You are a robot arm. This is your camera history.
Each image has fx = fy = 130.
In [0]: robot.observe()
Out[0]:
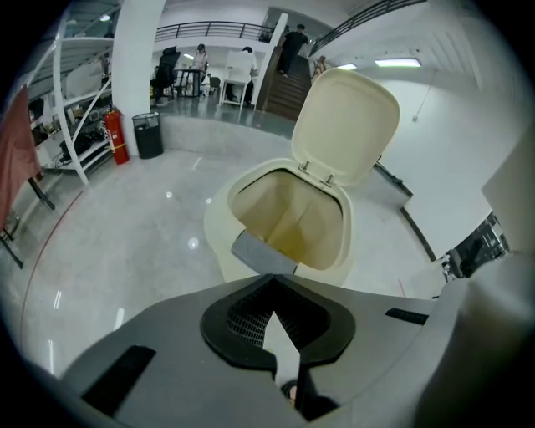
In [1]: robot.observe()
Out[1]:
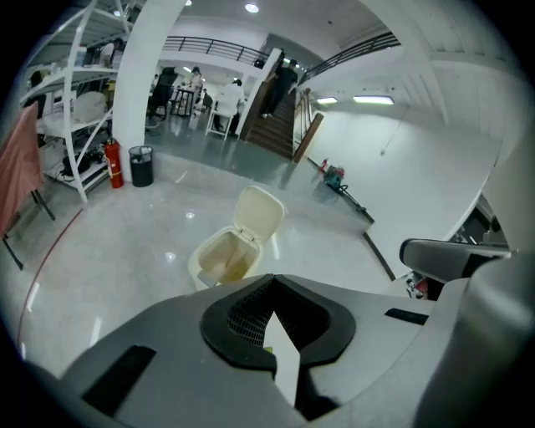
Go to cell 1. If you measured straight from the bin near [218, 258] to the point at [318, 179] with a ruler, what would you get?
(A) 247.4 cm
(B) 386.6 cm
A

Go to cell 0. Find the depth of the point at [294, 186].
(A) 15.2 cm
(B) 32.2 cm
B

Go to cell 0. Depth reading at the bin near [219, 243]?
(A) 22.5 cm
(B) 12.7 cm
B

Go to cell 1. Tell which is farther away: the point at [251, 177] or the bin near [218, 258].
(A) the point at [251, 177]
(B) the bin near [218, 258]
A

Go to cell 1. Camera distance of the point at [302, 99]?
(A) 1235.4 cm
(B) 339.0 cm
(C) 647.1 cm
B

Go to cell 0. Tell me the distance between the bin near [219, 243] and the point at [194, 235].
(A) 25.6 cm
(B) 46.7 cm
B

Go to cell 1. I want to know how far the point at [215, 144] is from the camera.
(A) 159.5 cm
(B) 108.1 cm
A

